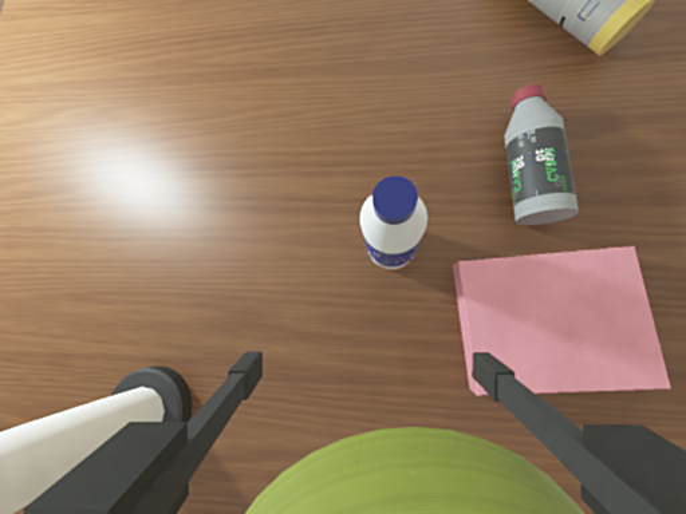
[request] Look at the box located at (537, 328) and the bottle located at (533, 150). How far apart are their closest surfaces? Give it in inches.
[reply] 1.4
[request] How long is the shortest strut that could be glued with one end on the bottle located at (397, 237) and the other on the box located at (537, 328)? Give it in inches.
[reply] 1.7
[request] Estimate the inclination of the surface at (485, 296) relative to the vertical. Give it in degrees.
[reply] 90
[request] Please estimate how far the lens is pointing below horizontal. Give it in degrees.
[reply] 77
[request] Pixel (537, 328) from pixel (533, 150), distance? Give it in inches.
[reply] 6.6
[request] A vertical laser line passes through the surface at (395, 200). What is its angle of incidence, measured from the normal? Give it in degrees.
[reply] 0
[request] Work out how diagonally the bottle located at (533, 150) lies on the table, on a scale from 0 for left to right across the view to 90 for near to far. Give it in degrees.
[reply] 89
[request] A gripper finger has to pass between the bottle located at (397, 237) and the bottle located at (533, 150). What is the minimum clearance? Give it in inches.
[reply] 3.9
